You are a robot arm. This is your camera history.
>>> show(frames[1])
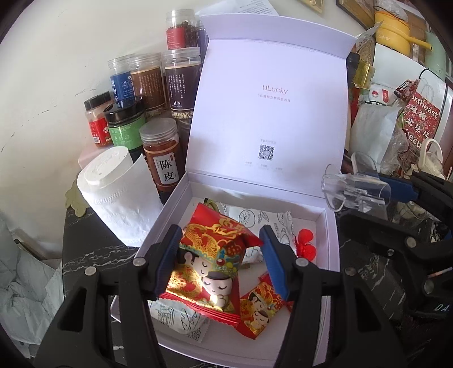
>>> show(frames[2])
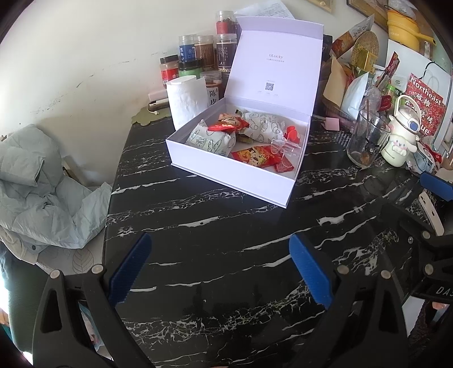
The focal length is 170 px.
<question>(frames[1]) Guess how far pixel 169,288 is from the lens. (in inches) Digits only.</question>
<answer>3.6</answer>
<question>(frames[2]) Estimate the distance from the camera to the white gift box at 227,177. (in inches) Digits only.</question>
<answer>10.8</answer>
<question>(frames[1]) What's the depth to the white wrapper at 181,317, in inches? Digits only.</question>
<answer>5.0</answer>
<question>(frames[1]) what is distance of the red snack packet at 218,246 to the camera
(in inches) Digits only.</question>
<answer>3.7</answer>
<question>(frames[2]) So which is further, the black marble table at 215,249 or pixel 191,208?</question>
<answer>pixel 191,208</answer>
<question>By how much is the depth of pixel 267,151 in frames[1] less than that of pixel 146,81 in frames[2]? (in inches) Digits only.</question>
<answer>10.6</answer>
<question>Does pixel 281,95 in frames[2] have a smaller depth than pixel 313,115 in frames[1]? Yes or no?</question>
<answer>No.</answer>
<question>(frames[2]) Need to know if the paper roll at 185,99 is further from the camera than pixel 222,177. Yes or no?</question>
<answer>Yes.</answer>
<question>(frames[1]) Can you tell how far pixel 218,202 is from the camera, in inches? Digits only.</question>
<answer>11.1</answer>
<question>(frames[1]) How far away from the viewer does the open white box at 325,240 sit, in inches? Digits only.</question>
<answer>7.7</answer>
